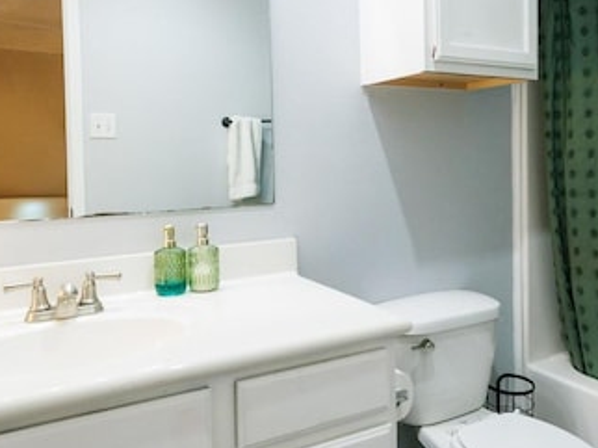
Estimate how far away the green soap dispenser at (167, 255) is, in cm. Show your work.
Opposite edges: (170, 224), (170, 296)
Real size ≈ 17.3 cm
Size in pixels = 296 - 224 = 72 px
Focal length ≈ 560 px
Depth = focal length · real size / size in pixels = 560 · 17.3 / 72 = 134.6 cm
